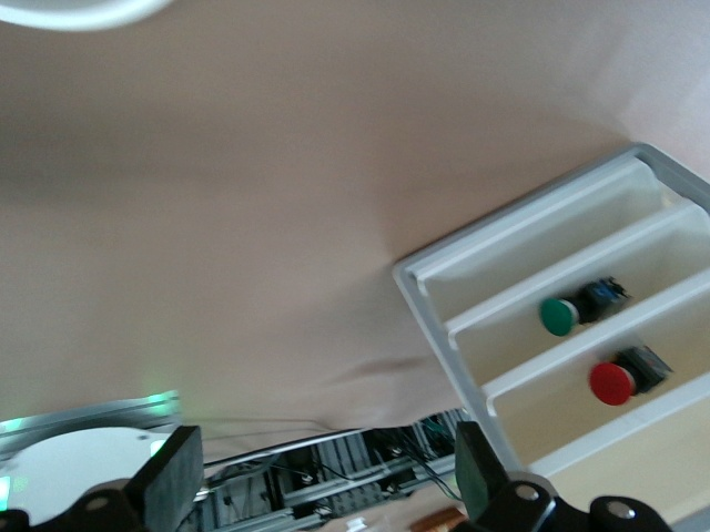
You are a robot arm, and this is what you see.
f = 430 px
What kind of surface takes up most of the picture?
It is a plain, smooth, pinkish-beige surface.
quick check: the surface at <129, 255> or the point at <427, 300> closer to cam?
The surface at <129, 255>.
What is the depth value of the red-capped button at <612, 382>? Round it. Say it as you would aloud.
Thirty-eight centimetres.
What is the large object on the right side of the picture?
It is a white plastic tray with a grey rim, divided into long compartments.
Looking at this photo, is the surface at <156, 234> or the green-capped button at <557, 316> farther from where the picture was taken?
The green-capped button at <557, 316>.
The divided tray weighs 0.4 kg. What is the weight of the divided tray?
0.4 kg
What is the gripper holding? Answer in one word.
Nothing
